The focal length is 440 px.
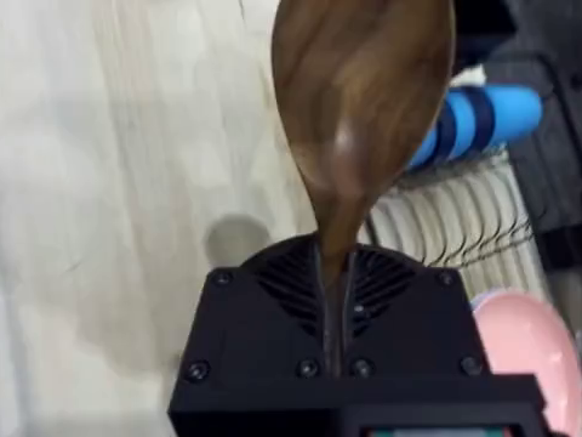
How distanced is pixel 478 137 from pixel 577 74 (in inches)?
87.51

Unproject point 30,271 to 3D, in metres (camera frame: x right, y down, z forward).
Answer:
(-0.184, 0.037, 0.334)

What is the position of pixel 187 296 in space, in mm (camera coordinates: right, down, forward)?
(-83, 63, 369)

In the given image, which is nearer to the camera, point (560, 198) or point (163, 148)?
point (163, 148)

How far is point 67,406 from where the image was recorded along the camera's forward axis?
0.325m

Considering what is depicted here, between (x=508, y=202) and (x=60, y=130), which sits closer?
(x=60, y=130)

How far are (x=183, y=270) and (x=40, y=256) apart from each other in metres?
0.100

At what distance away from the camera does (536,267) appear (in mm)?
519

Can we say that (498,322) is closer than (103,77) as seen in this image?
No

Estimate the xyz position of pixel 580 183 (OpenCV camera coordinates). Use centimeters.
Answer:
(134.8, -16.1, 195.8)

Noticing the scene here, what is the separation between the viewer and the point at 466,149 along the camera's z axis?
0.426 metres

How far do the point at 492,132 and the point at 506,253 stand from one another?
0.158m

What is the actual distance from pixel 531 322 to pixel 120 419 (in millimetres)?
396

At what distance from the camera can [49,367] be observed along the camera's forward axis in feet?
1.069

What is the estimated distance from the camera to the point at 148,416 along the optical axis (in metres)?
0.342

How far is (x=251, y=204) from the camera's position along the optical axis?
0.406m

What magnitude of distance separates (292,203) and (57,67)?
22.1cm

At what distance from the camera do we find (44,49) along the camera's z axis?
368 millimetres

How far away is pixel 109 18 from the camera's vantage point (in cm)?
39.2

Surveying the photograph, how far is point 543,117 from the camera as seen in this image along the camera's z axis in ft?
6.410

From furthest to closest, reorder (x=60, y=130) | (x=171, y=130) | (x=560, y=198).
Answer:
(x=560, y=198), (x=171, y=130), (x=60, y=130)

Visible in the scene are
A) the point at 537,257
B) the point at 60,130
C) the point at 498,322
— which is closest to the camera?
the point at 60,130

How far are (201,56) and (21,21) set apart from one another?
5.47 inches
